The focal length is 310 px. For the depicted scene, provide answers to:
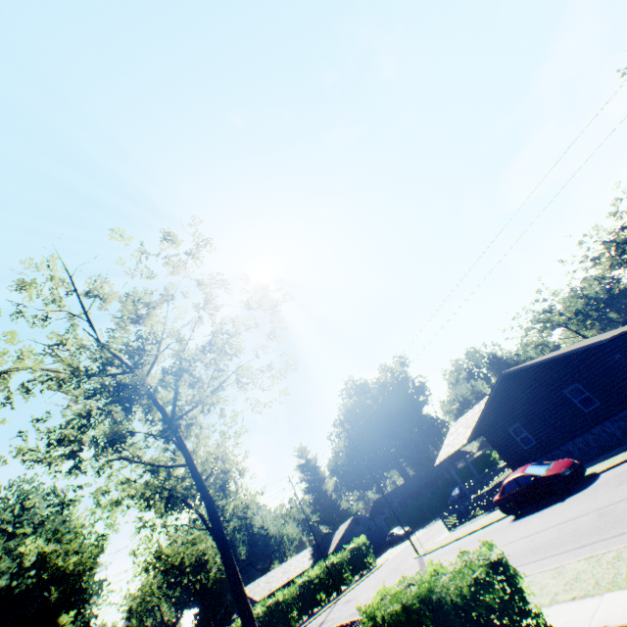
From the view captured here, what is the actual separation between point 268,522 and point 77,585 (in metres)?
35.1

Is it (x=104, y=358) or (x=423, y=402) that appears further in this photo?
(x=423, y=402)

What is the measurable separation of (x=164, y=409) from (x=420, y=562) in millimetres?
20040

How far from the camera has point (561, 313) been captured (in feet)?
207

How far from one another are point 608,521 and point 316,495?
212ft

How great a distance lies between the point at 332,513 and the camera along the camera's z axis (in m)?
65.1

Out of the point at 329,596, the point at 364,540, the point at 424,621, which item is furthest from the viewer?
the point at 364,540

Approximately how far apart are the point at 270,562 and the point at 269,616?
4875 cm

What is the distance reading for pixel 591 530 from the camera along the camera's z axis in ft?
32.2

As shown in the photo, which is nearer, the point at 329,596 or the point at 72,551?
the point at 329,596

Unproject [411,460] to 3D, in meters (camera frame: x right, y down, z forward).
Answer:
(24.42, 36.57, 77.75)

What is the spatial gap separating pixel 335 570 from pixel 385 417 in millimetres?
35541

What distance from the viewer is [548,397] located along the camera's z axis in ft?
70.5

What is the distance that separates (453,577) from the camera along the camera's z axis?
6.81 metres

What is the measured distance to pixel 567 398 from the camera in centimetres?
2061

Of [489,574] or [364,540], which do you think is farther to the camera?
[364,540]

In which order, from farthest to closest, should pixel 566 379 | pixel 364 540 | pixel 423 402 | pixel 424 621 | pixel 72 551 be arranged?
pixel 423 402, pixel 72 551, pixel 364 540, pixel 566 379, pixel 424 621

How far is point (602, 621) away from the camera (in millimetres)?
5750

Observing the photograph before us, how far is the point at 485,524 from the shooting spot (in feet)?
63.6

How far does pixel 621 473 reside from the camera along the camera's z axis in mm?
12922

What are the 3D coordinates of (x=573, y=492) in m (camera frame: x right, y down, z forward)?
(12.18, 8.37, 14.68)

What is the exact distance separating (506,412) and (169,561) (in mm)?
62571

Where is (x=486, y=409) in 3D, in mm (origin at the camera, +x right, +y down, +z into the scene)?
(13737, 7666, 24906)
